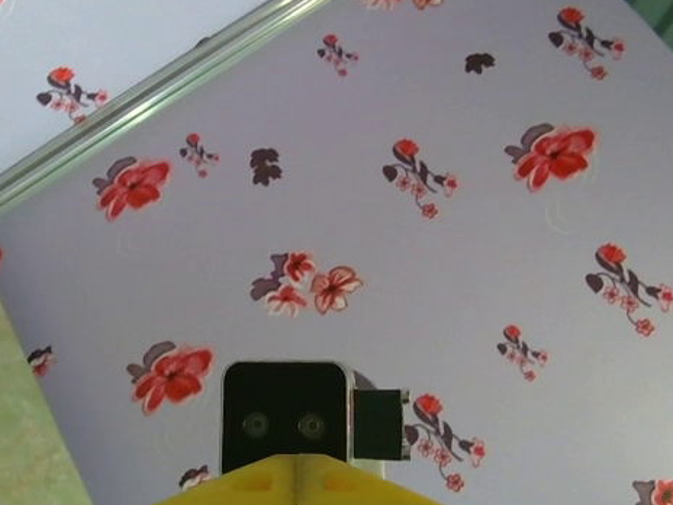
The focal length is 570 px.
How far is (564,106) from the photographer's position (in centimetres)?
79.7

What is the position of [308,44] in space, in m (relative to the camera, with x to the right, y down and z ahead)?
(-0.042, -0.305, 0.843)

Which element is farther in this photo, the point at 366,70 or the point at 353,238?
the point at 366,70

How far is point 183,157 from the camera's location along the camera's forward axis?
0.812 meters

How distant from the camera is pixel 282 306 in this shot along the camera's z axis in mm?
751

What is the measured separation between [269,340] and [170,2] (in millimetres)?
454

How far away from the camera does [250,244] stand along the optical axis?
2.541ft

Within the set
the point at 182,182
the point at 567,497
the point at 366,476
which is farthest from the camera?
the point at 182,182

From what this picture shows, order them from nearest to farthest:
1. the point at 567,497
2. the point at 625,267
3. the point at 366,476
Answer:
the point at 366,476 < the point at 567,497 < the point at 625,267

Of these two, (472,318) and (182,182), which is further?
(182,182)

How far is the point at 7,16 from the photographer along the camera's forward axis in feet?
1.966

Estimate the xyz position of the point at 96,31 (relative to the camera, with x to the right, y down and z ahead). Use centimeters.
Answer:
(-29.7, -27.4, 68.7)

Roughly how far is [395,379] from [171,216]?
14.85 inches

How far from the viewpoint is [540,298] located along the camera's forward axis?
0.734m

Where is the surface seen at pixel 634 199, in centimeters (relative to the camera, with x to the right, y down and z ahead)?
(37.9, -6.7, 75.8)

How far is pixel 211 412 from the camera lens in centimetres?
71.9

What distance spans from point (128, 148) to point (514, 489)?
0.688 m

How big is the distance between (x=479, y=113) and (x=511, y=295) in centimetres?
25.3

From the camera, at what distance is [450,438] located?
698 millimetres

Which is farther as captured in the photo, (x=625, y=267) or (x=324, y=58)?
(x=324, y=58)

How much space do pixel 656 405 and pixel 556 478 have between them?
145mm

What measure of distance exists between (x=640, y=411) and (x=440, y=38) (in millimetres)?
553

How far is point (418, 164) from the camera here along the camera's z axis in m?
0.790
